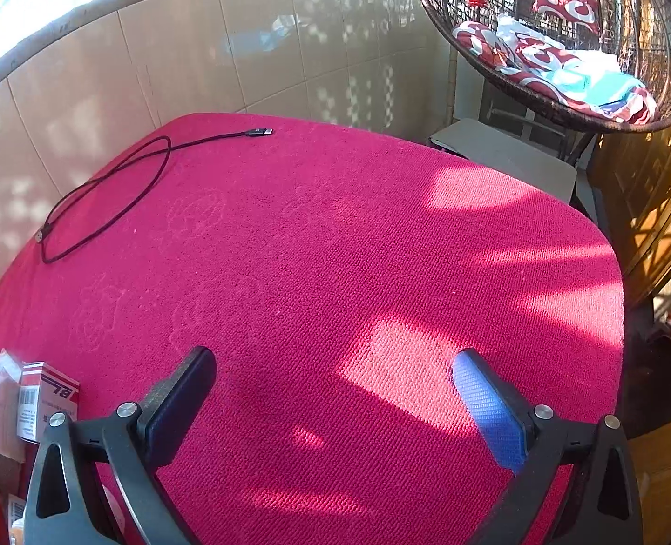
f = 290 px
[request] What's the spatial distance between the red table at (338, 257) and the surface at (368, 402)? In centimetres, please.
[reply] 7.6 centimetres.
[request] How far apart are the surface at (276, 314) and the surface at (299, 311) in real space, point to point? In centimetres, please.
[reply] 1.1 centimetres.
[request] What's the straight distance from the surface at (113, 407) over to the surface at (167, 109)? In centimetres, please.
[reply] 46.3 centimetres.
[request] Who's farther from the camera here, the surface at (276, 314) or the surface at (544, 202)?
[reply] The surface at (544, 202).
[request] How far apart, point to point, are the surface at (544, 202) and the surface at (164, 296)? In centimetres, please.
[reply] 25.9 centimetres.
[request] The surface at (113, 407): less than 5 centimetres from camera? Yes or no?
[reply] No.
